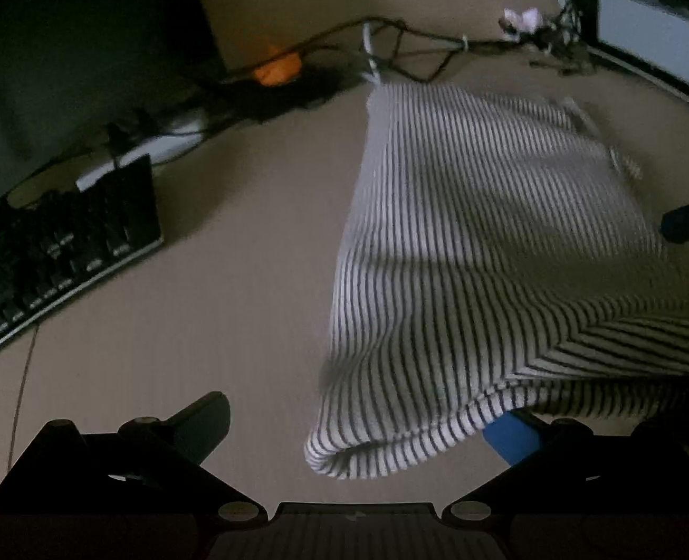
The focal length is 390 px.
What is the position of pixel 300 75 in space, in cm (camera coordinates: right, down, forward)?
(-5.1, -23.2, 40.6)

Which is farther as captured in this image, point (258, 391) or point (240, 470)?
point (258, 391)

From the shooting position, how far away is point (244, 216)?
0.931 feet

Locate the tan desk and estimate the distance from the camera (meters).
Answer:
[227, 322], 0.217 meters

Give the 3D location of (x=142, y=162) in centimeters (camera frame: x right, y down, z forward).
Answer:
(-18.7, -11.1, 32.4)

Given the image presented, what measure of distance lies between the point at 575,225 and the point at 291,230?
0.573ft

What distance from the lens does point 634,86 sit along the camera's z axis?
0.366 metres

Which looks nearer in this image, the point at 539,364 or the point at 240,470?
the point at 539,364

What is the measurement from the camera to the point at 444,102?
0.275 meters

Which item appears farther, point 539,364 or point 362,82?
point 362,82

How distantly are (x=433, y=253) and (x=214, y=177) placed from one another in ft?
0.789

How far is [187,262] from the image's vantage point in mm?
261

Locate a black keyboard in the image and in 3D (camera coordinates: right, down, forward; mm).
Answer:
[37,269], at (-249, -12, 250)

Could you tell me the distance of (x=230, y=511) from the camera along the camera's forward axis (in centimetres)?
6.0

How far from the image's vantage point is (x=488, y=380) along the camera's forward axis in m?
0.123

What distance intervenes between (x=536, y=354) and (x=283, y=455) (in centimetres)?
11.2

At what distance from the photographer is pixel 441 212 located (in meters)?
0.194

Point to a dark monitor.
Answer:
[37,58]

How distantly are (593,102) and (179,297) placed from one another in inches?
17.33

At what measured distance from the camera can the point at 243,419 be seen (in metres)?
0.175
